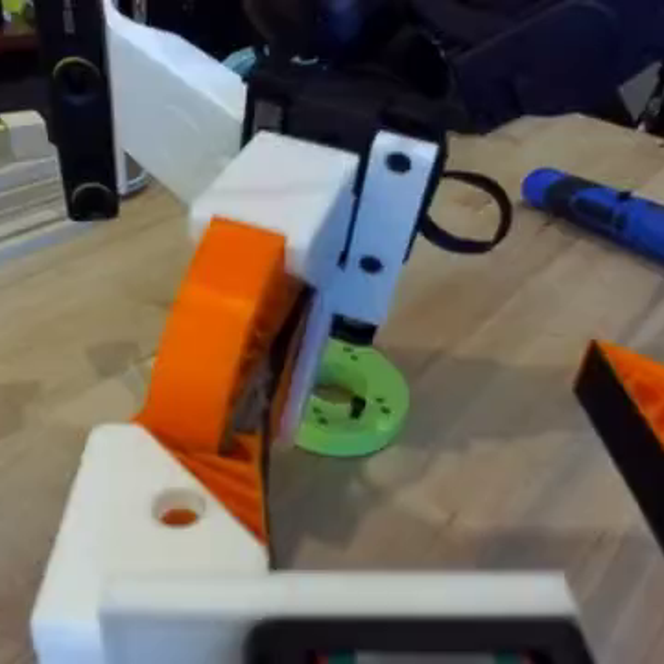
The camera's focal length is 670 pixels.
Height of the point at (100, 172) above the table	15 centimetres
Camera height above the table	29 centimetres
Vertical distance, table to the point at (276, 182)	21 centimetres
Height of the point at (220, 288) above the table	22 centimetres
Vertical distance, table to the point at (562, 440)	0 centimetres
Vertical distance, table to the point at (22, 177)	5 centimetres
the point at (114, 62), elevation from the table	20 centimetres
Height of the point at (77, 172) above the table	15 centimetres
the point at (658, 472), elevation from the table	21 centimetres
